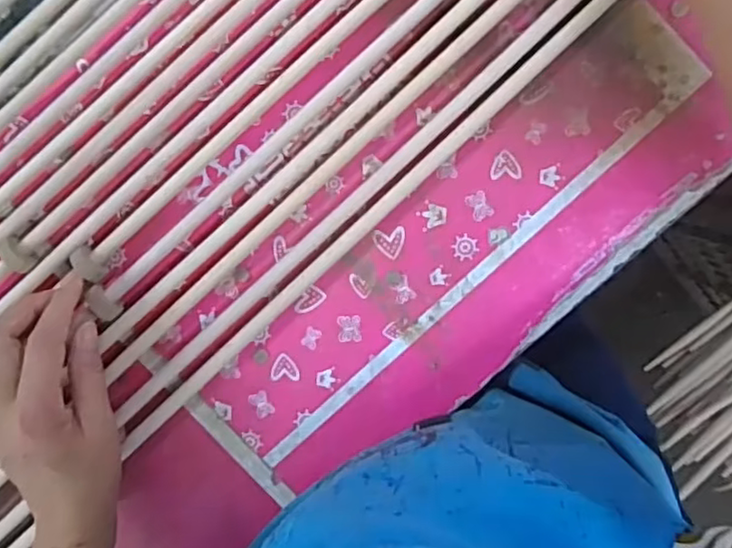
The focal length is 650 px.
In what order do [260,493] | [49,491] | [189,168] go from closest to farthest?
[49,491] < [189,168] < [260,493]

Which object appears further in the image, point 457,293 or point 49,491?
point 457,293

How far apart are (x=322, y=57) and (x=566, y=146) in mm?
168

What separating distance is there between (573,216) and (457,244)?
0.252 ft

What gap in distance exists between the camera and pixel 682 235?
0.97m

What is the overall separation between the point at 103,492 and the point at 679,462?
1.825 feet

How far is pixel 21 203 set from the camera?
0.42 metres

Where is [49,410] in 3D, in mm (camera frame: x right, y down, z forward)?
(-184, 78, 367)

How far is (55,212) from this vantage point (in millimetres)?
420

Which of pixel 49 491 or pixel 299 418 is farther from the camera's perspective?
pixel 299 418

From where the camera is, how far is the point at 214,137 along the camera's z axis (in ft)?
1.36

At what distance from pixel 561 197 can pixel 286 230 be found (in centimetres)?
18.1

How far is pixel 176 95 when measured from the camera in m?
0.41

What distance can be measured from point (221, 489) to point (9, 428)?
0.16 meters

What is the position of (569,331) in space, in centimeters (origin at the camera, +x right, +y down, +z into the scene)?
(16.3, 4.5, 54.1)

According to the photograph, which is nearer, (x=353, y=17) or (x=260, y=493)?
(x=353, y=17)

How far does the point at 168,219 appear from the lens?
16.74 inches

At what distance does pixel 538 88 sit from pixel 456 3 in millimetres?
75

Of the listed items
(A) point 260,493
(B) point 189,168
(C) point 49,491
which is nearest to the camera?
(C) point 49,491

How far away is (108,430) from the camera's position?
39.8cm

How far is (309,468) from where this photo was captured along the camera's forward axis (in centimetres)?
45.9

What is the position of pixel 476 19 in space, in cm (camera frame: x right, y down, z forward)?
(6.8, -16.1, 40.3)

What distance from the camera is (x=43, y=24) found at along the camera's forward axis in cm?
39.7
